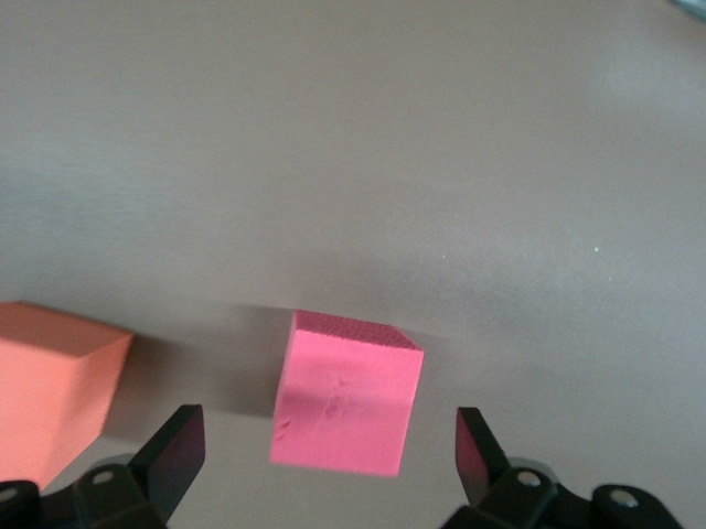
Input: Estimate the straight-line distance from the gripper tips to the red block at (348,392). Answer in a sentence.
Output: The gap between the jaw tips and the red block at (348,392) is about 2.8cm.
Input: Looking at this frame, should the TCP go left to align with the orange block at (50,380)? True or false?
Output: True.
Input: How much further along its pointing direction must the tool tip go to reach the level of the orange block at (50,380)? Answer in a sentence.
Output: Only counting the approach direction, the orange block at (50,380) is forward of the fingertip plane by 0.9cm.
